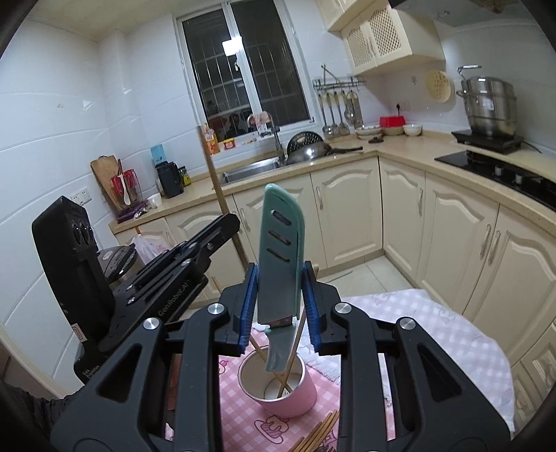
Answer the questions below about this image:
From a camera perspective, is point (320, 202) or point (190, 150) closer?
point (320, 202)

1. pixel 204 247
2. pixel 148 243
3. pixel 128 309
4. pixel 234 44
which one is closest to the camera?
pixel 128 309

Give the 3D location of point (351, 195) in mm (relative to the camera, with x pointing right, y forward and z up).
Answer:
(420, 1219, 111)

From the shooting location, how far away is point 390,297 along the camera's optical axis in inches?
14.24

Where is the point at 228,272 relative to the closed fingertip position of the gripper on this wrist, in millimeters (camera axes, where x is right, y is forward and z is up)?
(-334, 1198, -338)

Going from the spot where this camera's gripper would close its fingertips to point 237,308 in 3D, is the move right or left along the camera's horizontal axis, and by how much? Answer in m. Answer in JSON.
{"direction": "left", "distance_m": 0.019}

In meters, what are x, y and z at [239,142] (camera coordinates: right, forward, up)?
(-0.320, 1.633, 0.573)

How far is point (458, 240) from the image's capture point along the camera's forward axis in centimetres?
64.6

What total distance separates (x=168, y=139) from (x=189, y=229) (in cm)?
80.6

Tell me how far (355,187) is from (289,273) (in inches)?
47.16

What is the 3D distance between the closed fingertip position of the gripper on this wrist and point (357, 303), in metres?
0.323

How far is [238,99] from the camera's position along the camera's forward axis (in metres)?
1.531

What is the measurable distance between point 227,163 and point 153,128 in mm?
690

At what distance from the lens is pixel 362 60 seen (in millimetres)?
1227

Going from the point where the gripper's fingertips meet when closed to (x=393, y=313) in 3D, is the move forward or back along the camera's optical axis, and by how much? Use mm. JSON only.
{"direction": "forward", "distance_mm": 196}

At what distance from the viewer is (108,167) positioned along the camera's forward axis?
1.078 metres

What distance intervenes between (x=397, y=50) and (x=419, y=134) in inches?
27.46

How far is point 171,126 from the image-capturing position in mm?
1415

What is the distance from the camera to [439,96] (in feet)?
3.090

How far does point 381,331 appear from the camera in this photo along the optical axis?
67mm

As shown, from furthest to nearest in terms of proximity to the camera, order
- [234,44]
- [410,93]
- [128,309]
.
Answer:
[234,44] > [410,93] > [128,309]

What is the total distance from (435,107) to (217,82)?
65.29 inches

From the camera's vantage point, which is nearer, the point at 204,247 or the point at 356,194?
the point at 204,247

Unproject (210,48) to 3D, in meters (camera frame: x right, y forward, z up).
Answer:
(-0.570, 1.308, 1.365)

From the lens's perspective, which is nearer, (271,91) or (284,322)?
(284,322)

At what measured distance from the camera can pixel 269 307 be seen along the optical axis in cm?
10.6

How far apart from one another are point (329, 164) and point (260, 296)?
1.111m
